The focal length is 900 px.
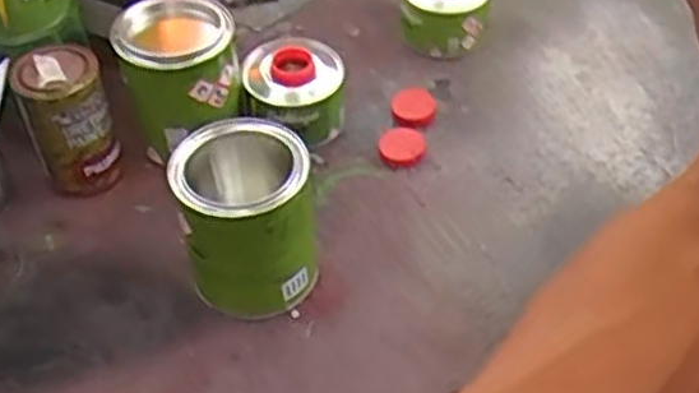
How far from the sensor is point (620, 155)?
2.926 ft

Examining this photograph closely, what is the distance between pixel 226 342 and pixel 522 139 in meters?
0.372

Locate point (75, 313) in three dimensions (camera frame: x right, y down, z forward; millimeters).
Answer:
(-235, 101, 780)

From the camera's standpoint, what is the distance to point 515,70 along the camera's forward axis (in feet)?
3.266

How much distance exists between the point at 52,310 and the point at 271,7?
47.5 centimetres

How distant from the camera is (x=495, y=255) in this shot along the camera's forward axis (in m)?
0.805

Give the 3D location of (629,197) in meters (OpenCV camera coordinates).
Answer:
(0.272, 0.001, 0.860)

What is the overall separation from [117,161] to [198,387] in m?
0.253

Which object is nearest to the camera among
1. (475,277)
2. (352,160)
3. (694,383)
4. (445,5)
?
(694,383)

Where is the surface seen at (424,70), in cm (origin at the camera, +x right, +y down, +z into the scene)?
(8.2, -13.9, 98.7)

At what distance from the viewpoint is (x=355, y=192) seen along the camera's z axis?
85.2 cm

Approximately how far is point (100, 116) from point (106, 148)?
37 millimetres

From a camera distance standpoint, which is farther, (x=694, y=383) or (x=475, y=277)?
(x=475, y=277)

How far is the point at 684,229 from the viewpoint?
384 mm

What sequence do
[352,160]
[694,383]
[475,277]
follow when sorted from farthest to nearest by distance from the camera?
[352,160], [475,277], [694,383]

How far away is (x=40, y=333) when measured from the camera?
30.13 inches

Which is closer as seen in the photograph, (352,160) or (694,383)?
(694,383)

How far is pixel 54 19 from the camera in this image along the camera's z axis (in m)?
0.836

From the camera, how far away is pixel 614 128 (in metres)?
0.919

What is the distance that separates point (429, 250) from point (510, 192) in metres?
0.112

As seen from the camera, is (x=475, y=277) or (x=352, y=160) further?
(x=352, y=160)

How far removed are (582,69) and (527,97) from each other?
85 mm

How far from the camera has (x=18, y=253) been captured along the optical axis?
31.64 inches
